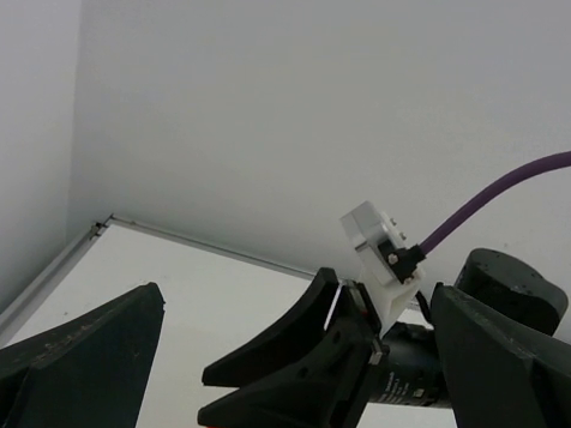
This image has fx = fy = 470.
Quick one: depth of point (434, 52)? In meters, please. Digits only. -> 0.710
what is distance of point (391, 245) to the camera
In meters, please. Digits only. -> 0.269
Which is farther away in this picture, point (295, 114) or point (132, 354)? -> point (295, 114)
